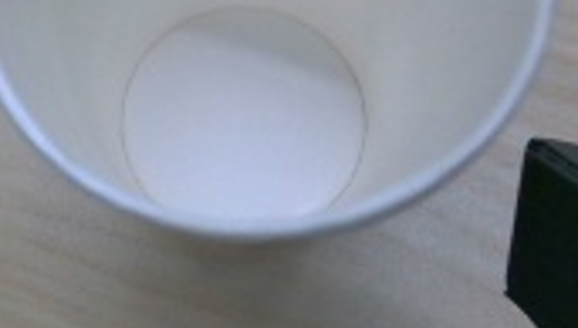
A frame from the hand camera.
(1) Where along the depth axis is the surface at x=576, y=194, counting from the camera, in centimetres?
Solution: Roughly 9.0 cm from the viewpoint.
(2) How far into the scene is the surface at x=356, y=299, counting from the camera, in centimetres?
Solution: About 15.7 cm.
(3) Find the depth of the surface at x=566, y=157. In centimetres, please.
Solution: Estimated at 9.4 cm.
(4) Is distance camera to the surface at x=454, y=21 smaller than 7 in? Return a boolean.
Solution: True
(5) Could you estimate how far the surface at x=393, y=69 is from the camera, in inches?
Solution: 5.9 in.
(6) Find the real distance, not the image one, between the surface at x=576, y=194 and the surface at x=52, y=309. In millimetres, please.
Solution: The distance is about 106 mm.
